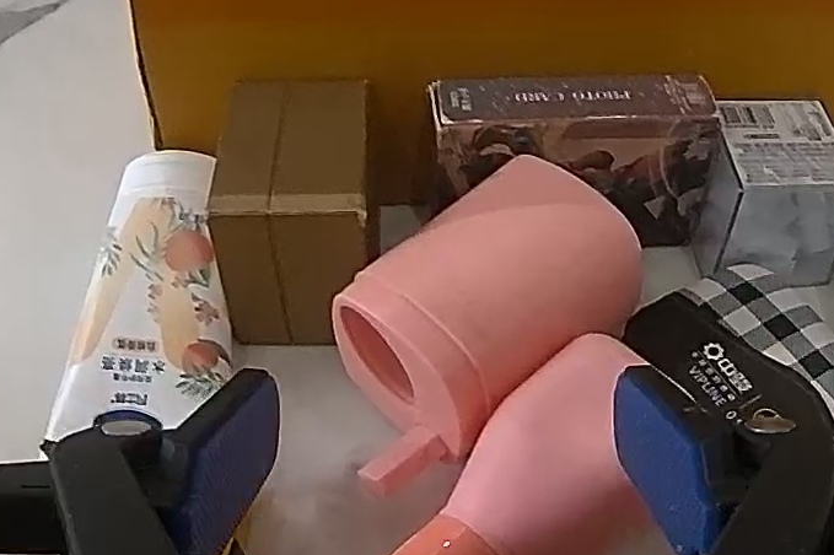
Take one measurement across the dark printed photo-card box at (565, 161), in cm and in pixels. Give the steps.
Physical size ~ 8.6 cm
Opposite edges: (439, 164), (715, 158)
Apparent size = sqrt((715 - 439)**2 + (164 - 158)**2) = 276 px
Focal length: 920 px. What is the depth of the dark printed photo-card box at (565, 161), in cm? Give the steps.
Depth = focal length * physical size / apparent size = 920 * 8.6 / 276 = 28.7 cm
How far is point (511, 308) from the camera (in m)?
0.23
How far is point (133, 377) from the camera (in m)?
0.25
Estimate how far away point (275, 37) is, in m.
0.27
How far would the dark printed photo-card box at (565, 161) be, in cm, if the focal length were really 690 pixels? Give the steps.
Depth = focal length * physical size / apparent size = 690 * 8.6 / 276 = 21.5 cm
